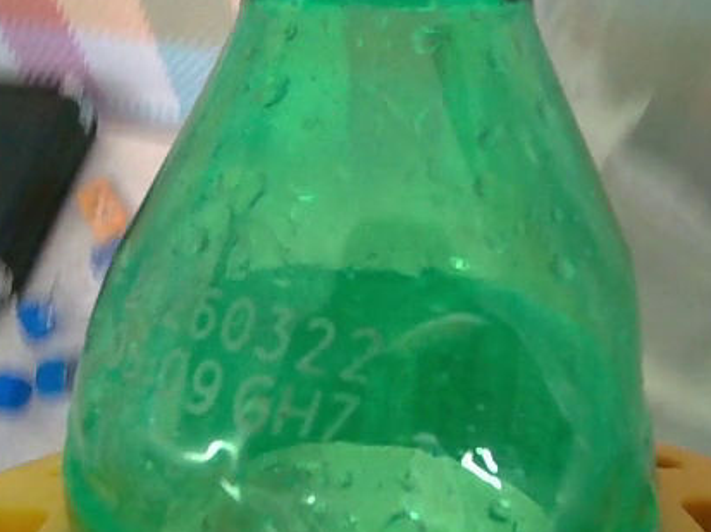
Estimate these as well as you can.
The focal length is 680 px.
(1) Along the viewing direction, how far away is the surface at (360, 35), in centimetres?
Solution: 6.9cm
(2) Let me know the depth of the surface at (703, 173). Give it in centimetres.
Solution: 49.9cm
(3) distance from the surface at (40, 309) to the surface at (427, 358), in centimetres?
Solution: 48.5cm
(4) Give the 3D distance separating the surface at (360, 35) and the surface at (703, 173). Give it in centimetres.
Solution: 50.3cm
(5) Is the surface at (40, 309) in front of the surface at (543, 355), as seen from the camera? True or false?
Solution: false
(6) Would you say the surface at (73, 476) lies more than 15cm from where the camera is? True or false?
Solution: false
(7) What's the distance to the surface at (112, 457) from the camera position, in centimetres?
Solution: 6.6cm
(8) Tell me the distance between the camera and the surface at (427, 358). Give it in centimetres.
Solution: 6.5cm
